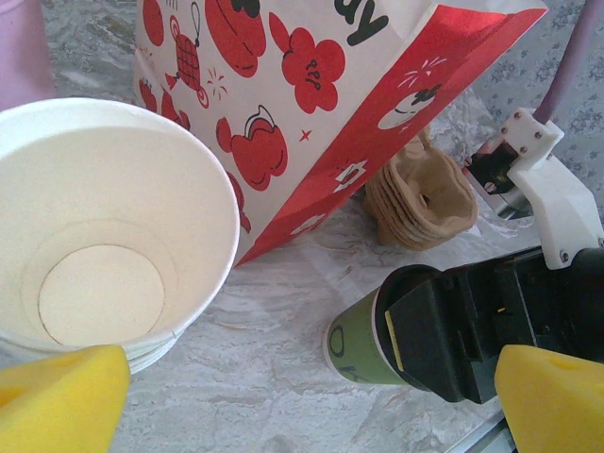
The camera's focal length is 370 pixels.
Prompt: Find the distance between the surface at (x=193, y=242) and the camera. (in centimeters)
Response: roughly 17 centimeters

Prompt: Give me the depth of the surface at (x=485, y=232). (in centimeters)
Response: roughly 53 centimeters

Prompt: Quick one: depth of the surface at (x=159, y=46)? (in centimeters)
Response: roughly 28 centimeters

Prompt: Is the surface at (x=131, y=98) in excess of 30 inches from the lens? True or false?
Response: false

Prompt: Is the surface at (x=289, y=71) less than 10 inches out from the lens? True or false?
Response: true

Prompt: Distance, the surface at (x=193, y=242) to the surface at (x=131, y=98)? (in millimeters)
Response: roughly 269 millimeters

